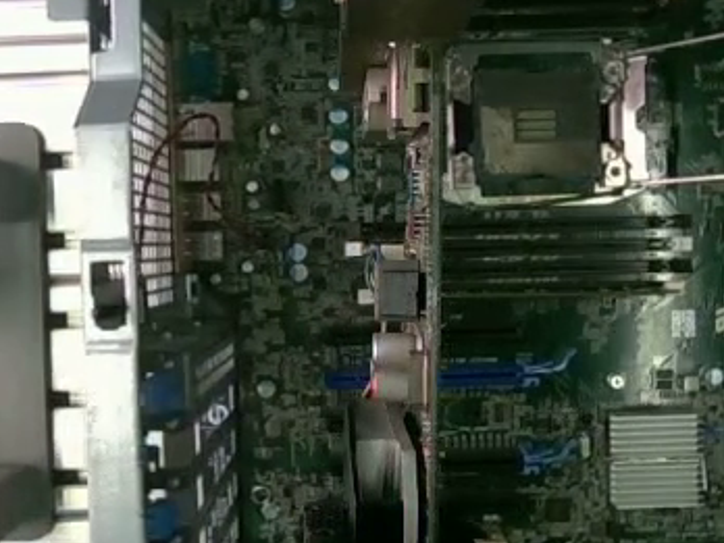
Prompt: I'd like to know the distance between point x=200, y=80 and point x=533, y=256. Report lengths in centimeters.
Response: 17.4 cm

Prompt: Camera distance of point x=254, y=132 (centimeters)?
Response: 38.3 cm

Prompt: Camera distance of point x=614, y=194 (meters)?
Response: 0.380 m

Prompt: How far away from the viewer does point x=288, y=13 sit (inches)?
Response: 15.0 in

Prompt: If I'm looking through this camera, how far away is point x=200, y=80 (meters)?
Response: 0.376 m

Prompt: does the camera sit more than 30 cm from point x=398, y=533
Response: No

